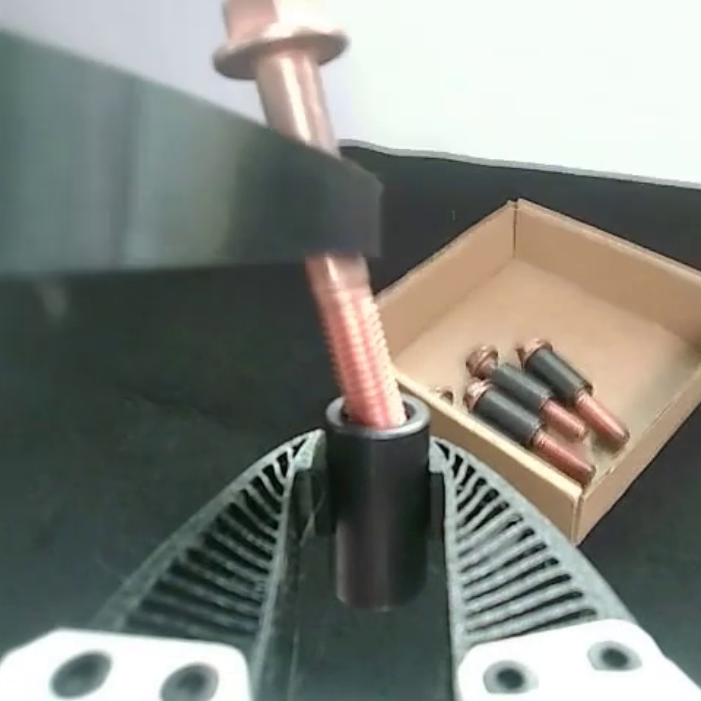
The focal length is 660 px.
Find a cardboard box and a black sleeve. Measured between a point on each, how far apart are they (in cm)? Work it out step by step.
Cardboard box: pixel (691, 313), depth ≈ 37.0 cm
Black sleeve: pixel (377, 504), depth ≈ 11.9 cm
Gap in the image plane ≈ 17.5 cm
Depth gap = 37.0 − 11.9 = 25.1 cm
Total distance = √(gap in the image plane² + depth gap²) = √(17.5² + 25.1²) = 30.6 cm
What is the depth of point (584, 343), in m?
0.398
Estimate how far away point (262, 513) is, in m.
0.104
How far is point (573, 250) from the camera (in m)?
0.414
